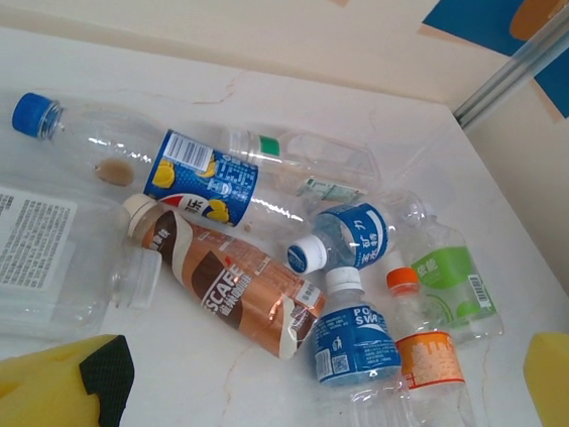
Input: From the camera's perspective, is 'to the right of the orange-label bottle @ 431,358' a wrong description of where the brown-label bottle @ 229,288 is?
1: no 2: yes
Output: 2: yes
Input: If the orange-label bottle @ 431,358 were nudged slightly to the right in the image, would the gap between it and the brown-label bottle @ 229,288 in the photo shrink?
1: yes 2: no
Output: 2: no
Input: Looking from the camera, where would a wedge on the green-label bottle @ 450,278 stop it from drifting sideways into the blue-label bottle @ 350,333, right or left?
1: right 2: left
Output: 2: left
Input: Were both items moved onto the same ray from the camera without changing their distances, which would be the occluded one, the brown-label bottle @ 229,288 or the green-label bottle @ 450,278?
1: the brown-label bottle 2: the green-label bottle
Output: 2: the green-label bottle
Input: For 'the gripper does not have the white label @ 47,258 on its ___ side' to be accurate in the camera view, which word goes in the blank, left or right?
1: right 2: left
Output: 1: right
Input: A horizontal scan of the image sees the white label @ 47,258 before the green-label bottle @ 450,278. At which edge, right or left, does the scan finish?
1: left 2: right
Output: 2: right
